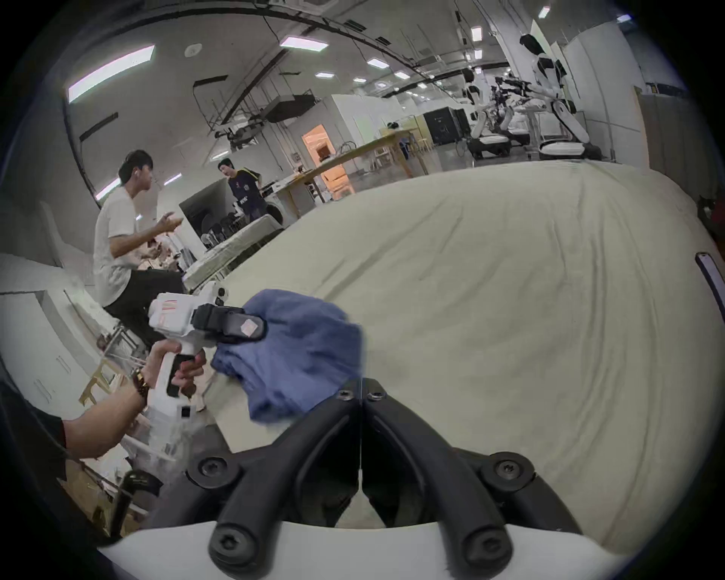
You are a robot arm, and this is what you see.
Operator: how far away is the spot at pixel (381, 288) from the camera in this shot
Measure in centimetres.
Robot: The range from the camera to the spot at pixel (381, 288) is 33 cm.
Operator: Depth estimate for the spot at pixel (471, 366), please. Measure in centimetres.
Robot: In camera coordinates, the spot at pixel (471, 366) has a depth of 18 cm.
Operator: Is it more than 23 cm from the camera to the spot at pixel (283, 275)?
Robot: Yes.
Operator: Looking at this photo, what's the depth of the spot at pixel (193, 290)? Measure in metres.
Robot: Along the camera's viewing axis, the spot at pixel (193, 290) is 1.41 m out.
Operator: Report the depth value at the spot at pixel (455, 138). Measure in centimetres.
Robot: In this image, the depth of the spot at pixel (455, 138) is roughly 582 cm.
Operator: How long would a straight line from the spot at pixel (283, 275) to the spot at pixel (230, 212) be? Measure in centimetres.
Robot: The Euclidean distance from the spot at pixel (283, 275) to the spot at pixel (230, 212) measures 742 cm.
